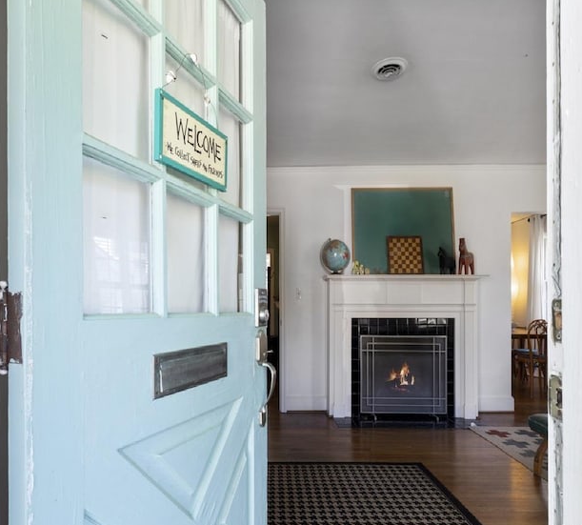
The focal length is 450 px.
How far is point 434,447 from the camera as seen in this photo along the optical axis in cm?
352

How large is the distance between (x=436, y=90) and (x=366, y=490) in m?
2.78

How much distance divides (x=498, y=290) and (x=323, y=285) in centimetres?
174

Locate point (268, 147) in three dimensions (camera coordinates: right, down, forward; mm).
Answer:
(-208, -1053, 4116)

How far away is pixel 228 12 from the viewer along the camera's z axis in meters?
1.29

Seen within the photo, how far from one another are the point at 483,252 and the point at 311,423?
7.73 feet

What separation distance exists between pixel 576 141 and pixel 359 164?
3906 millimetres

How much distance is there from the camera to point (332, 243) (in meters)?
4.39

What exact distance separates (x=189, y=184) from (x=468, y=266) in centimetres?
377

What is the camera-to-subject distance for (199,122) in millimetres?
1083

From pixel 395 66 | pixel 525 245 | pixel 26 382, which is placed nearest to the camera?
pixel 26 382

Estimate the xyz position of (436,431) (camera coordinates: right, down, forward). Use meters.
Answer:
(1.27, 1.47, 3.95)

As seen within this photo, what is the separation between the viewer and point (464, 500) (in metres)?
2.60

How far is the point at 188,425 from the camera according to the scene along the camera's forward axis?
40.5 inches

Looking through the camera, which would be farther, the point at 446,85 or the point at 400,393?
the point at 400,393

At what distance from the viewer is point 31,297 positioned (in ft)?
2.19

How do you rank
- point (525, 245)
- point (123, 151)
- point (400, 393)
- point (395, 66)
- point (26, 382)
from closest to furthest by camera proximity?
point (26, 382), point (123, 151), point (395, 66), point (400, 393), point (525, 245)

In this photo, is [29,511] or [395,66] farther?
[395,66]

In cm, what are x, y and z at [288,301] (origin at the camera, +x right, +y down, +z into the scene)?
(-3, 39, 456)

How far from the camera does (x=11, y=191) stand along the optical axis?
0.66 metres

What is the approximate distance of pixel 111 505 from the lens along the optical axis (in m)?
0.81

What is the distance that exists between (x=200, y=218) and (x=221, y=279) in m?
0.20

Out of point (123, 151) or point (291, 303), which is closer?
point (123, 151)
